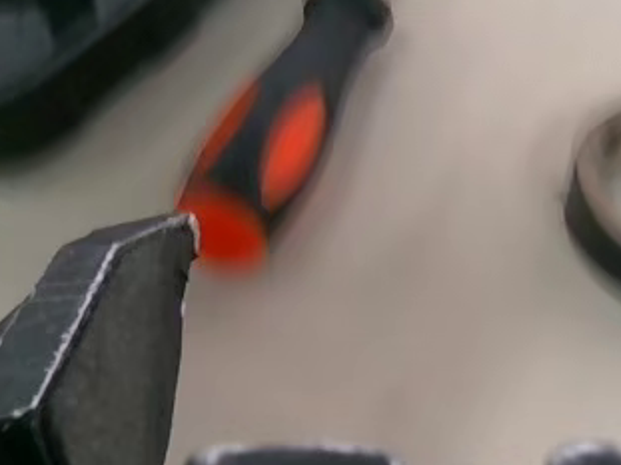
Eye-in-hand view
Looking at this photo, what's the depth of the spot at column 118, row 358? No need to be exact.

8cm.

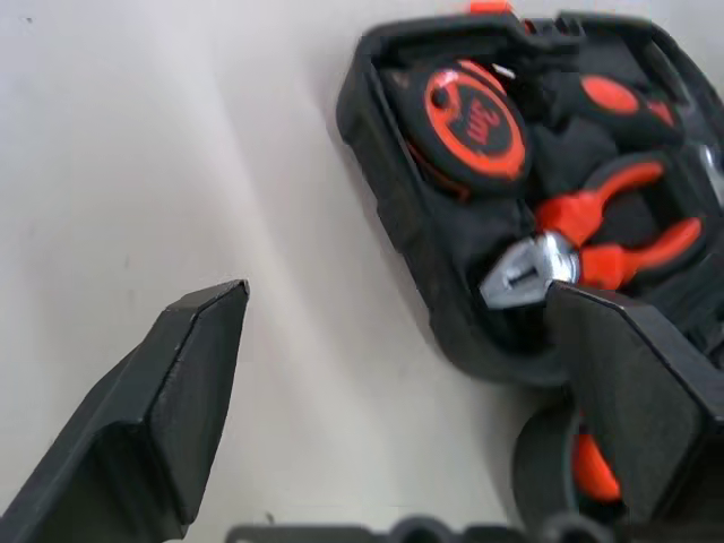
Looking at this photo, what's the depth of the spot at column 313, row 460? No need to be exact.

14cm.

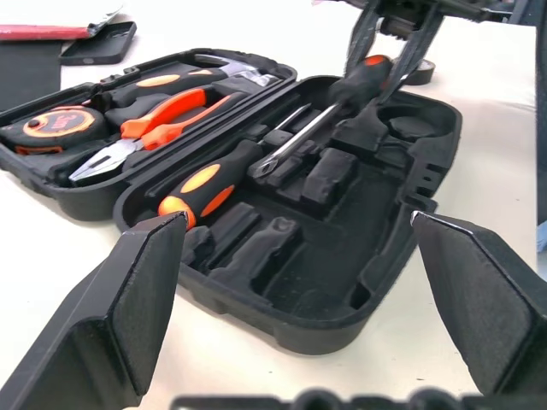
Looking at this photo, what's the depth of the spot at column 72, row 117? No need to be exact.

25cm.

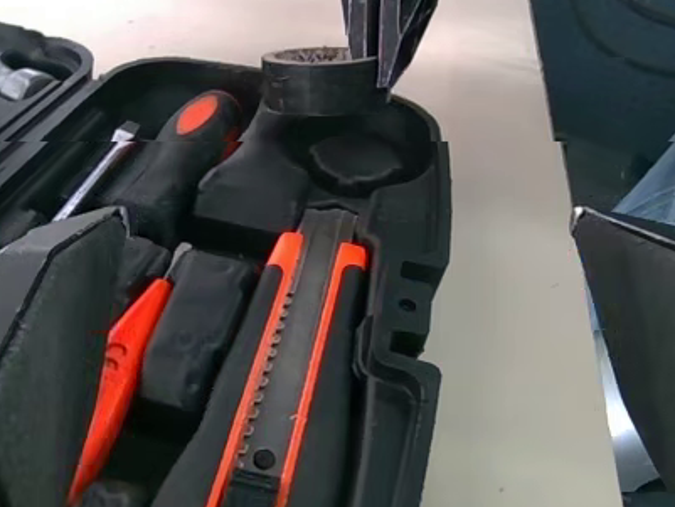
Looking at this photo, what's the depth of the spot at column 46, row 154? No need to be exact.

23cm.

